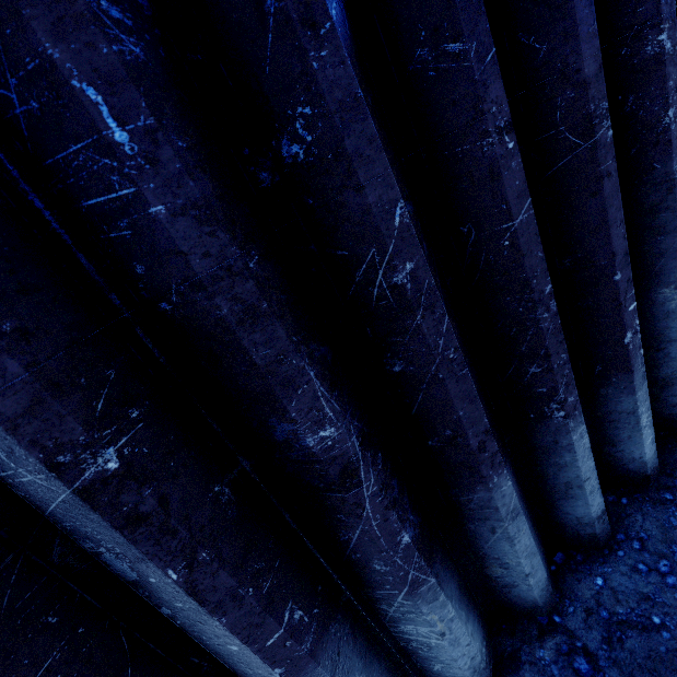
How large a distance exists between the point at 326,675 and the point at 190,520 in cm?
84

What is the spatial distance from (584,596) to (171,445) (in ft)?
7.23

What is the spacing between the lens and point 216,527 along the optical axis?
1.01 metres

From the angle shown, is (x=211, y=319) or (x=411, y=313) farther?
(x=411, y=313)

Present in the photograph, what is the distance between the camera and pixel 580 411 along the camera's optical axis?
5.33 ft

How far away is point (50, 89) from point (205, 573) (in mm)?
1196

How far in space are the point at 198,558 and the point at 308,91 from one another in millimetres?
1264

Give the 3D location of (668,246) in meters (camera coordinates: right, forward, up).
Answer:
(1.64, 1.74, 0.46)

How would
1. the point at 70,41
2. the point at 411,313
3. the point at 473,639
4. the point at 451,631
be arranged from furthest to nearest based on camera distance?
the point at 473,639, the point at 451,631, the point at 411,313, the point at 70,41

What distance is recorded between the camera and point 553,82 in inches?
50.1

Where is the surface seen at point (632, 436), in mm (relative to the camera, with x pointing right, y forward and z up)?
(1631, 1952, -545)

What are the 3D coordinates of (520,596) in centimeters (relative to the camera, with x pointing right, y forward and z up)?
(93, 180, -132)

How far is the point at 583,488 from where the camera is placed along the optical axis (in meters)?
1.78

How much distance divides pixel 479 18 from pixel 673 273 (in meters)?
1.64

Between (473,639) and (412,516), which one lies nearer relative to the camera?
(412,516)

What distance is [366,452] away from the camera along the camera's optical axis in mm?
1181

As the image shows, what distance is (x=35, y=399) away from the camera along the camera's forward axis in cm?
74

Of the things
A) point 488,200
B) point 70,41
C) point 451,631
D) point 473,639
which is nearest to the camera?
point 70,41

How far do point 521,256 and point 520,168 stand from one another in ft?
0.97

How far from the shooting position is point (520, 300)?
1365 millimetres

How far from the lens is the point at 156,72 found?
0.77 meters

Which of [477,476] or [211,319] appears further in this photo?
[477,476]

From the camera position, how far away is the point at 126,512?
856 millimetres
